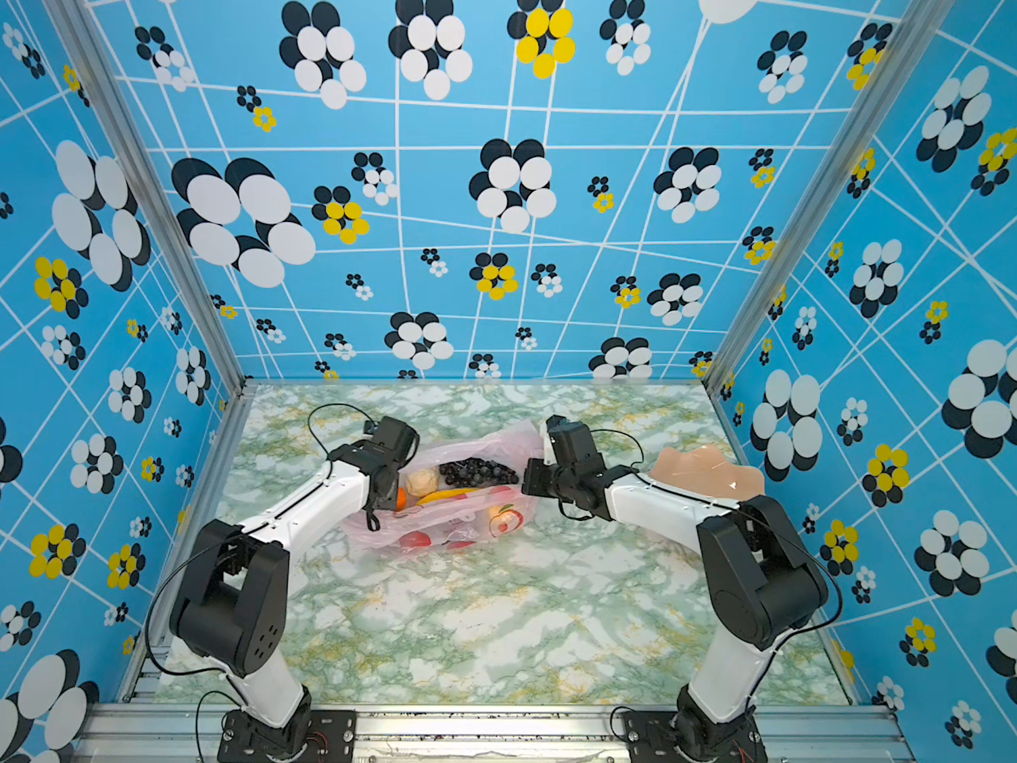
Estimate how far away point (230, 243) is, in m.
0.981
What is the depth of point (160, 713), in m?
0.786
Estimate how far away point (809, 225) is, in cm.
91.7
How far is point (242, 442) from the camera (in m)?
1.117
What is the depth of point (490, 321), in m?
1.138
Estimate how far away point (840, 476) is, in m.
0.841
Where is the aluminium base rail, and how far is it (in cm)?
(581, 759), 73.3 cm
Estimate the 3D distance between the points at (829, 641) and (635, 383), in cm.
64.4
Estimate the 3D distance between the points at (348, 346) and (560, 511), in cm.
64.5
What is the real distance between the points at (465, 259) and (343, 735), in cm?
87.2
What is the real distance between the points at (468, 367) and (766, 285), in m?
0.658
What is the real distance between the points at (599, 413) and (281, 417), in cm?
74.2
